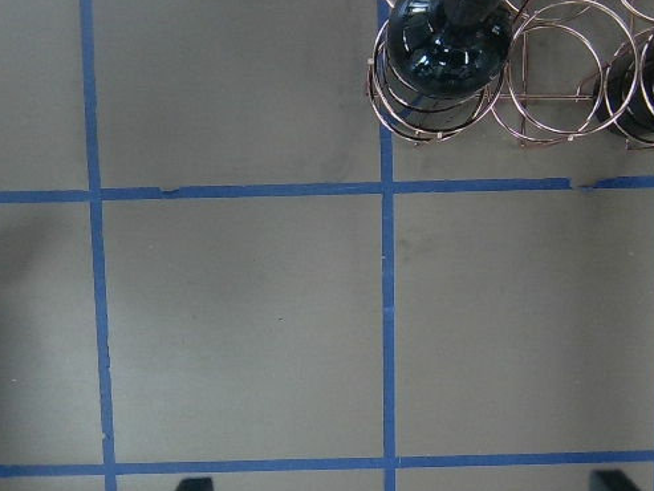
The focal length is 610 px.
- What distance separates the basket at (561,69) from the camera? No need to be exact.
- approx. 498 millimetres
- What distance separates the spot at (479,386) from the camera? No need to be exact.
- approx. 522 millimetres
- What distance separates the spot at (23,307) from the camera? No need to be exact.
- approx. 533 millimetres
- What distance separates the spot at (370,369) from the camera? No need to be exact.
- approx. 525 millimetres
- What distance separates the spot at (576,126) from the camera? No need to be exact.
- approx. 503 millimetres
